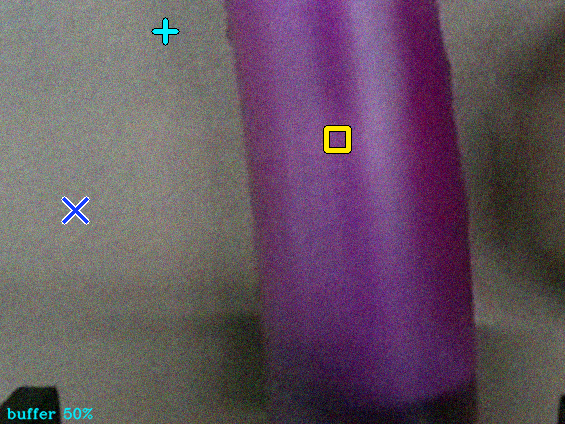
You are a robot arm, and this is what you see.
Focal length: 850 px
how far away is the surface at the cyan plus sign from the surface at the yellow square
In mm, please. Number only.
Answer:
51
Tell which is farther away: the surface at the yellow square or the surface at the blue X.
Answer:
surface at the blue X
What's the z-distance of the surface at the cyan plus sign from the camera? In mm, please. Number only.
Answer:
162
